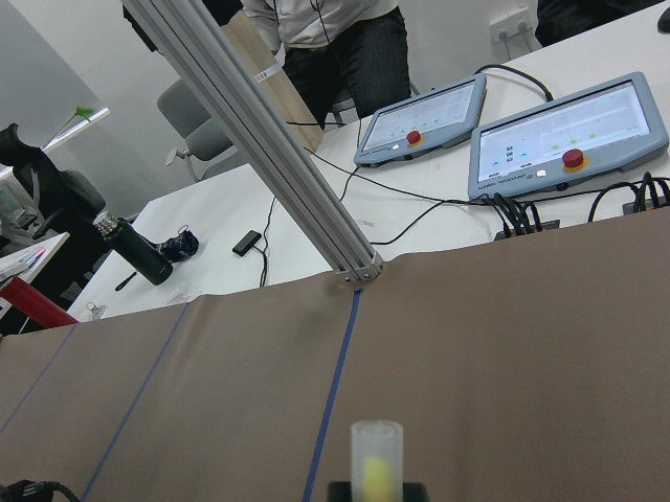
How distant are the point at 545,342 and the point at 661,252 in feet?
0.491

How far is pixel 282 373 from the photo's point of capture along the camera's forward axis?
662 mm

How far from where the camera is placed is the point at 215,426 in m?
0.664

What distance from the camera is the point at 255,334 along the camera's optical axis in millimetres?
755

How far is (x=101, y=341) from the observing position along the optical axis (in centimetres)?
101.5

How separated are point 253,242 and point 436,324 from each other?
69.0 centimetres

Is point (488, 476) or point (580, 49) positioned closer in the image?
point (488, 476)

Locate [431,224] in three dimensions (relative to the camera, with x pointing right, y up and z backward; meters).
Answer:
(0.176, 0.045, -0.881)

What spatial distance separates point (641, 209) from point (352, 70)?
1.044 m

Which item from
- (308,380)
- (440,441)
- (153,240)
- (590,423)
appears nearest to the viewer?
(590,423)

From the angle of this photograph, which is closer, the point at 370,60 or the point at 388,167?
the point at 388,167

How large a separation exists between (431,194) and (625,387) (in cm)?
57.3

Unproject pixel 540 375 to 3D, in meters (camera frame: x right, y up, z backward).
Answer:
(0.201, -0.124, -0.471)

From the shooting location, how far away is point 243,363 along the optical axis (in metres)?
0.721

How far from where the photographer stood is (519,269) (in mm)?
572

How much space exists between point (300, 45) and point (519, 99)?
0.843 meters

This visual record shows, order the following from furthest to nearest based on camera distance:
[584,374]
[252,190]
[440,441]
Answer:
1. [252,190]
2. [440,441]
3. [584,374]

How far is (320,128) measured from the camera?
4.786 feet

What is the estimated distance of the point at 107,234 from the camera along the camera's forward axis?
3.934ft

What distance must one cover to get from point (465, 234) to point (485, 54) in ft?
6.070

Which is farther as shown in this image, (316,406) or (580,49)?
(580,49)

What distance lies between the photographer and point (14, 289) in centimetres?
124.4

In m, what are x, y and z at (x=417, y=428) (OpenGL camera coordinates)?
(0.085, -0.186, -0.502)
